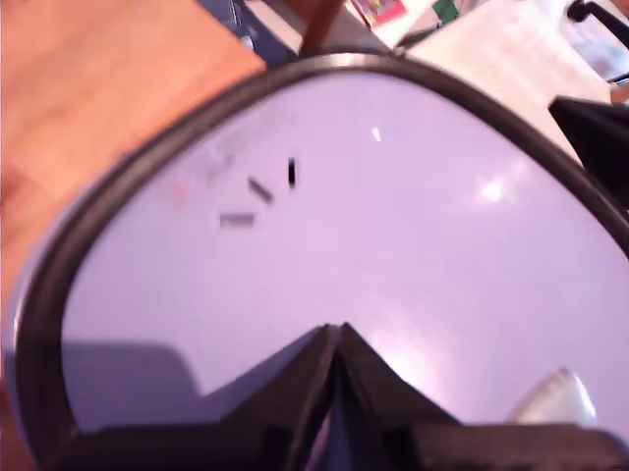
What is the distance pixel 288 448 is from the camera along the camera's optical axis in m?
0.070

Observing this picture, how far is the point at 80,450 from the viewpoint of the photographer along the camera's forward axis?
0.182ft

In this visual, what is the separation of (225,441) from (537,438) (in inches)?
1.50

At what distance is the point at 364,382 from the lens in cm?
9.4

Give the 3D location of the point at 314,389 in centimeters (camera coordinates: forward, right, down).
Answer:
(9.3, -0.1, 3.3)

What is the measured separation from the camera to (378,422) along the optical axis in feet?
0.260

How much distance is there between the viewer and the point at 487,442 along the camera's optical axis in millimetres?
54

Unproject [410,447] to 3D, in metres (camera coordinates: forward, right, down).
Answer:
(0.056, 0.012, 0.027)

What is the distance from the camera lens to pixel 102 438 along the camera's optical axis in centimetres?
5.7

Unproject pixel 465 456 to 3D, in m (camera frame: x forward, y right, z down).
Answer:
(0.052, 0.017, 0.026)

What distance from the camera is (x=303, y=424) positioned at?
0.081 metres

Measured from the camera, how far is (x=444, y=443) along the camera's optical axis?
2.13 inches

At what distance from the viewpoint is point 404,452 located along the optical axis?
0.196 ft
